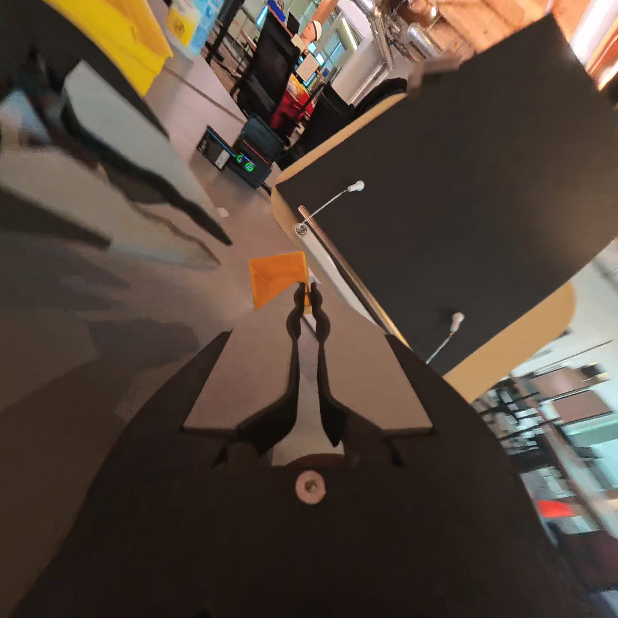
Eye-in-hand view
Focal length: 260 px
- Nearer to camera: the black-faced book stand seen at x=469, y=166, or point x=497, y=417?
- The nearer one is the black-faced book stand seen at x=469, y=166.
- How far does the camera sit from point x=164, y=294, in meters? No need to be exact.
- I'd estimate 0.22 meters.
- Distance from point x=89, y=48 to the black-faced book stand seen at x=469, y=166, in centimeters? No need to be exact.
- Just about 35 centimeters.
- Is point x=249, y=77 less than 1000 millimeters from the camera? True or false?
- False.
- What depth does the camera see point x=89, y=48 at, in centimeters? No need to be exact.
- 11 centimeters from the camera.
